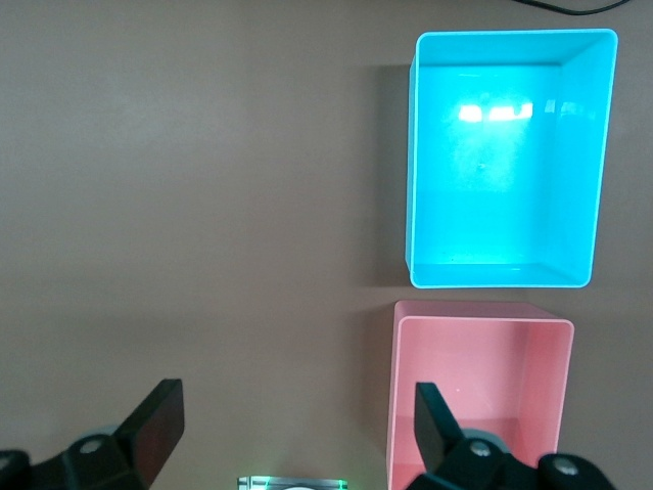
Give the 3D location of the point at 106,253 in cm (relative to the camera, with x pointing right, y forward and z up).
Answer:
(-35.5, 63.7, -1.3)

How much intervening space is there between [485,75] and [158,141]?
1.634ft

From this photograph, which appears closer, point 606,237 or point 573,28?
point 573,28

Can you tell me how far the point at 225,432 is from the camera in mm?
690

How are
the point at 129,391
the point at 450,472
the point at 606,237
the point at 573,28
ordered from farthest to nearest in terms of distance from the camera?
the point at 129,391, the point at 606,237, the point at 573,28, the point at 450,472

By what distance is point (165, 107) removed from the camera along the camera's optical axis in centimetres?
59.4

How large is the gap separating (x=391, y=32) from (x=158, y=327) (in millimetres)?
587

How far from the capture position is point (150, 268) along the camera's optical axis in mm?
640

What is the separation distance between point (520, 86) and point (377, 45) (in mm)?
219

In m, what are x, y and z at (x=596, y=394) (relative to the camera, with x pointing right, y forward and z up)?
(0.454, 0.655, -0.251)

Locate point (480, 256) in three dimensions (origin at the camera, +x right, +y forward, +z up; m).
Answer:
(0.244, 0.622, -0.018)

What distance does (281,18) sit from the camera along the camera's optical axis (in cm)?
56.6

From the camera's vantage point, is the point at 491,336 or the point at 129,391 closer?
the point at 491,336

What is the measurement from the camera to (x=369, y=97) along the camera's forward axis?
0.58m

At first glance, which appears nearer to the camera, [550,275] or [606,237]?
[550,275]

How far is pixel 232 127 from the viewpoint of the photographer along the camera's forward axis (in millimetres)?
596

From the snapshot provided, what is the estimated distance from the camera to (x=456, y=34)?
0.48 meters

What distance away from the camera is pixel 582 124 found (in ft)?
1.74

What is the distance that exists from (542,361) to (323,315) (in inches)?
13.56

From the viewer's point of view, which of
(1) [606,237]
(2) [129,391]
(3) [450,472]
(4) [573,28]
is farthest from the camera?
(2) [129,391]

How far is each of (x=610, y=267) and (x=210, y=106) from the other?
66.8 centimetres

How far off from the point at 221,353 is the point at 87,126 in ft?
1.36

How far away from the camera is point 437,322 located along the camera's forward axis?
2.091ft
